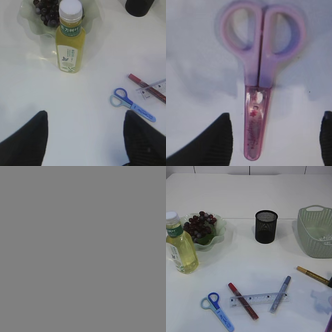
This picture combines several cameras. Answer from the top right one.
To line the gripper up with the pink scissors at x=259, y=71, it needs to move 0.4 in left.
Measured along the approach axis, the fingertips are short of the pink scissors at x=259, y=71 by 1.1 in.
